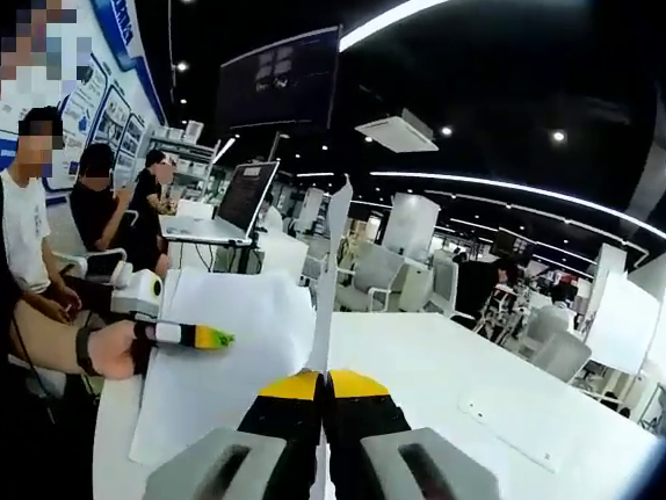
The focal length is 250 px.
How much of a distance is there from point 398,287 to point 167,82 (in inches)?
209.10

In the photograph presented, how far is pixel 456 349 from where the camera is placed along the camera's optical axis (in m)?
0.671

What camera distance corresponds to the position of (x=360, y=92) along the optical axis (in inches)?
110.74

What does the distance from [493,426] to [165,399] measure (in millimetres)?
545

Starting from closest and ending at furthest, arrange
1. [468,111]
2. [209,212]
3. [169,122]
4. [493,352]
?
[493,352] < [209,212] < [468,111] < [169,122]

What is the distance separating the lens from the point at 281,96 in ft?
2.134

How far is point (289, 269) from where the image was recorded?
7.017 ft

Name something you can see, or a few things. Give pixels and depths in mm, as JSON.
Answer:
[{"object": "white desk", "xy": [439, 363], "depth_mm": 546}]

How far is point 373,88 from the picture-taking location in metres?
2.647

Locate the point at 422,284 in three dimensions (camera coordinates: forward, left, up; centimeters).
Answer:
(335.2, -130.3, -49.1)

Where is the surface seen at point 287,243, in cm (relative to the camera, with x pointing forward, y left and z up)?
(207.5, 39.2, 6.1)

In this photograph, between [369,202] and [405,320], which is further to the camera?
[369,202]

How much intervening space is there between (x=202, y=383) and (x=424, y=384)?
0.429 metres

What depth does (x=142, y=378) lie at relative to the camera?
22.1 centimetres

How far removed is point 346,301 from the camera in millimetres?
2084

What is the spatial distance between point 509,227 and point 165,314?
6910 mm

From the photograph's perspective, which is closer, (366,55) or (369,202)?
(366,55)

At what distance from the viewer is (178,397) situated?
0.657 feet
